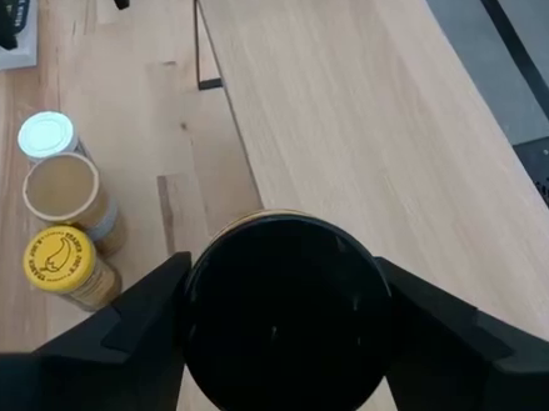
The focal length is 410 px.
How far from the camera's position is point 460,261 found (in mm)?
277

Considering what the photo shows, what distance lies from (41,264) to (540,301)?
337 mm

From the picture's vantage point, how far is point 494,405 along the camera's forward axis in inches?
2.41

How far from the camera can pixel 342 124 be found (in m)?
0.308

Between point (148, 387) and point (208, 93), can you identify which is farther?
point (208, 93)

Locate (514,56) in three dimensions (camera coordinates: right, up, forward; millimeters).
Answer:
(909, 567, 1608)

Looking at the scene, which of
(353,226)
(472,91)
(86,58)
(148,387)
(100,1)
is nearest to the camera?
(148,387)

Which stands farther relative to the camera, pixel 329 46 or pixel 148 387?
pixel 329 46

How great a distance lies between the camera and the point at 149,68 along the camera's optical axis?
487mm

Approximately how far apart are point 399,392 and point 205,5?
0.339 metres

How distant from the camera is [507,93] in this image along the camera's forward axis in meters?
1.529

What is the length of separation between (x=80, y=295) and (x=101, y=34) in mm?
354

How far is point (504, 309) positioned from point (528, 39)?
1.771 metres

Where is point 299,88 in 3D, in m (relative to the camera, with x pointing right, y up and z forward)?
(0.019, 0.091, 0.317)

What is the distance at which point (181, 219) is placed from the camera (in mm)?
417

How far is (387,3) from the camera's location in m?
0.366

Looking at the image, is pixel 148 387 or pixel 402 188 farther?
pixel 402 188

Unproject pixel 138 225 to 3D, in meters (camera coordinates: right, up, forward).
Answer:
(-0.141, -0.021, 0.409)

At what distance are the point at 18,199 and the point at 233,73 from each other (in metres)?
0.270

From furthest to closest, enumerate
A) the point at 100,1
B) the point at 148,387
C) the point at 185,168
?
1. the point at 100,1
2. the point at 185,168
3. the point at 148,387

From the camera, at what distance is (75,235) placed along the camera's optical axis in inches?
11.38

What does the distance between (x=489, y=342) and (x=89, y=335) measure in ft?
0.205

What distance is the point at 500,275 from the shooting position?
276 millimetres
